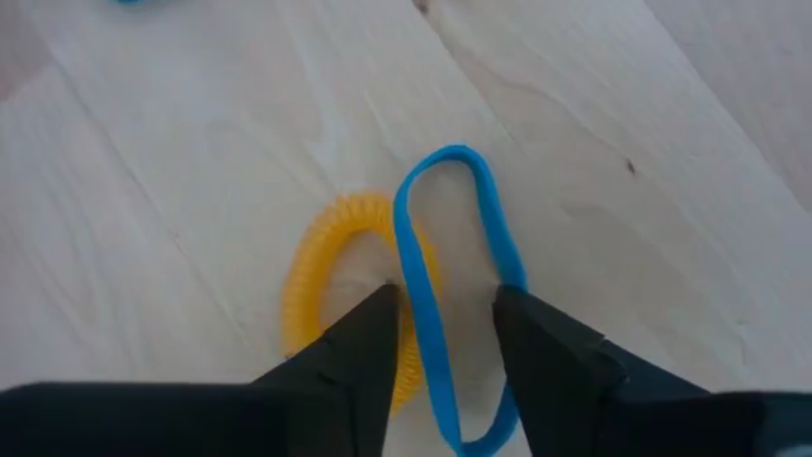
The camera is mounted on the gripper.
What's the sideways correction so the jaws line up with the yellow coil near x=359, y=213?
left 0.9in
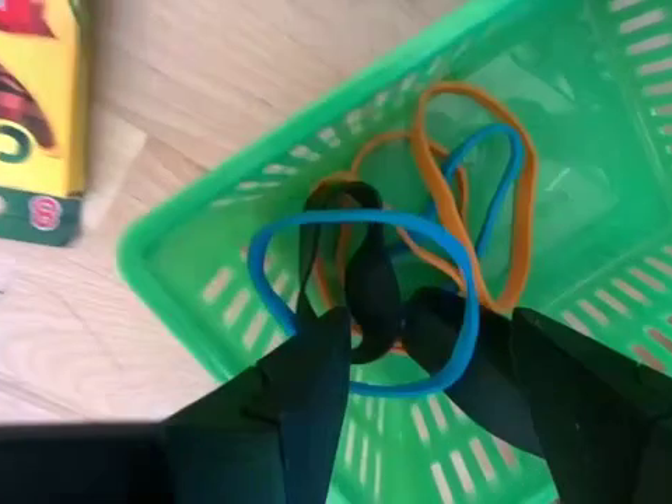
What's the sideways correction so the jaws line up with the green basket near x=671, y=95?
right 2.9in
